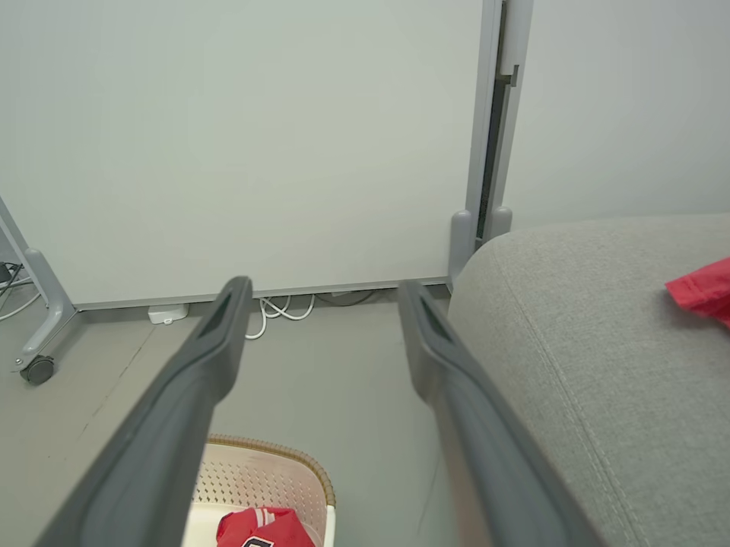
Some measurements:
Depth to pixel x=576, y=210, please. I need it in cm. 78.8
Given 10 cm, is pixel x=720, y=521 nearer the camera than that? no
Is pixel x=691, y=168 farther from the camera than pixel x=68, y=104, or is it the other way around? pixel x=691, y=168
